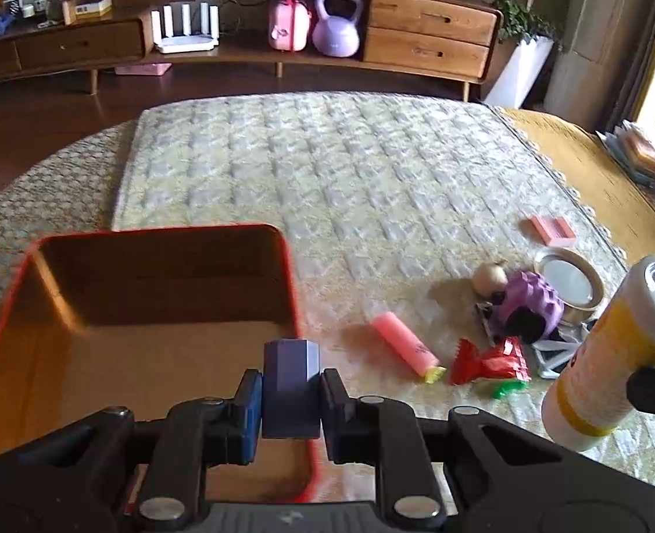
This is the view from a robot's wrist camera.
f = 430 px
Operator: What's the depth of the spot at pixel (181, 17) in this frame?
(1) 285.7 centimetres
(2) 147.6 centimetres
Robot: (2)
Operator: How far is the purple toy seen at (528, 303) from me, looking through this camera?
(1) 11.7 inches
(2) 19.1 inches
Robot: (1)
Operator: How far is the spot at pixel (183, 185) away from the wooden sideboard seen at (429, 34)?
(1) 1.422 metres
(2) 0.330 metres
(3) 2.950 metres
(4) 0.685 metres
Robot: (1)
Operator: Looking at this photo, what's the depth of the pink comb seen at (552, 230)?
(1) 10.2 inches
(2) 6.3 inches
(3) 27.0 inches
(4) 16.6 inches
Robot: (4)
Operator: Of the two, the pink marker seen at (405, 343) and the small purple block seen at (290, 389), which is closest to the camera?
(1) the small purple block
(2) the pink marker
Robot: (1)
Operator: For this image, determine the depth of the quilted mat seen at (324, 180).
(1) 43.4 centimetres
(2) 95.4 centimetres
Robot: (1)
